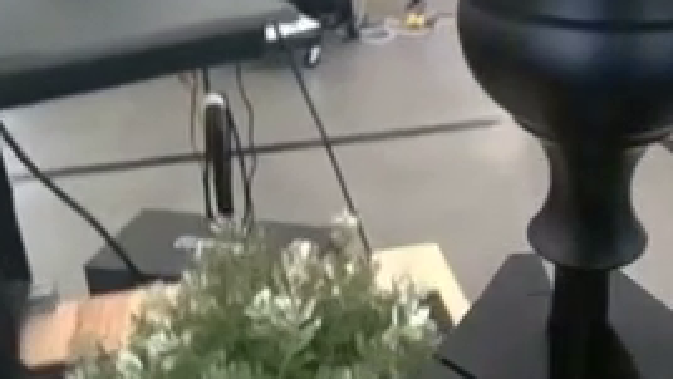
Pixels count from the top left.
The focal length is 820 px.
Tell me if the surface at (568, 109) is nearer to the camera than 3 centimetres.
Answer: no
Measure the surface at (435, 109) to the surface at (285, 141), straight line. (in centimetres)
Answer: ~60.0 centimetres
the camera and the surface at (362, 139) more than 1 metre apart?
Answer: yes
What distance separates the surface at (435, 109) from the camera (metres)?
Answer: ~3.158 metres
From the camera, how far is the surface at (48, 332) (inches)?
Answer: ~27.1 inches
